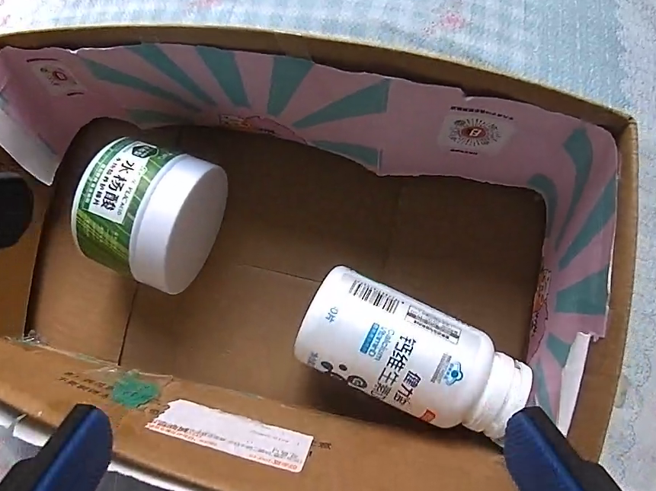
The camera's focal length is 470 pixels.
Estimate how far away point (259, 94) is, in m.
0.20
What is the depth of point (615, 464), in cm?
21.0
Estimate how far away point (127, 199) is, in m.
0.20
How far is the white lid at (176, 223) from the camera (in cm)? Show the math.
Physical span ≈ 6.2 cm
Edge pixels: (153, 286), (201, 160)
Span in the image = √((201 − 153)² + (286 − 160)²) = 135 px
Depth = focal length × physical span ÷ span in the image = 470 × 6.2 ÷ 135 = 21.6 cm
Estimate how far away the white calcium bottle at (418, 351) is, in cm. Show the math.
Physical span ≈ 4.5 cm
Edge pixels: (393, 405), (438, 311)
Span in the image = √((438 − 393)² + (405 − 311)²) = 104 px
Depth = focal length × physical span ÷ span in the image = 470 × 4.5 ÷ 104 = 20.3 cm
